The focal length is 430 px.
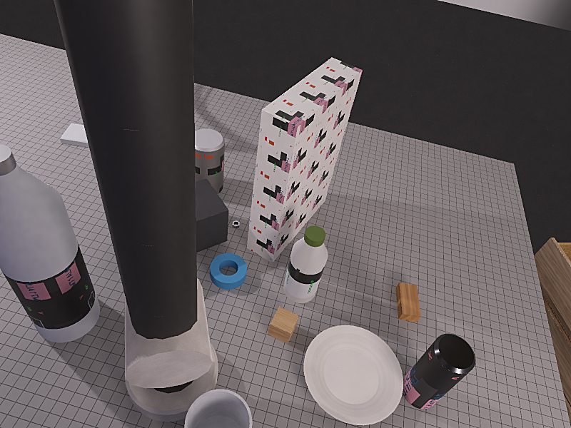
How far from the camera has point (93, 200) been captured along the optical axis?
2.630ft

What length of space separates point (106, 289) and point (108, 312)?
0.134ft

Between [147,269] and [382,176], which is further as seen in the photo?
[382,176]

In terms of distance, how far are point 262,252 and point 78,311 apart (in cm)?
30.3

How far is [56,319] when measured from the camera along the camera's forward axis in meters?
0.57

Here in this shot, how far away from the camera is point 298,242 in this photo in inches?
25.50

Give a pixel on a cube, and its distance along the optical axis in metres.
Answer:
[283, 324], 0.641 metres

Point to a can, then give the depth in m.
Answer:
(210, 157), 0.769 m

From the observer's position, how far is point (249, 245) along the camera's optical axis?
76.4 cm

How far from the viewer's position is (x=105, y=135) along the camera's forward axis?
0.847ft

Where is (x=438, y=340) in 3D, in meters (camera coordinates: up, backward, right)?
(-0.161, -0.546, 0.195)

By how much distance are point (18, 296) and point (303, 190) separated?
0.43 metres

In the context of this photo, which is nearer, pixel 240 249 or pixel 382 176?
pixel 240 249

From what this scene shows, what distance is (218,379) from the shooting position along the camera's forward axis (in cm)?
60.7

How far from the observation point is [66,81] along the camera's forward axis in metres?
1.05

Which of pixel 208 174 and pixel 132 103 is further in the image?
pixel 208 174

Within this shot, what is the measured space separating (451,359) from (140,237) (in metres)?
0.41

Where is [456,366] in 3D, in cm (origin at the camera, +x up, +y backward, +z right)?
(-18.6, -52.4, 20.9)

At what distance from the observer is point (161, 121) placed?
0.26 metres
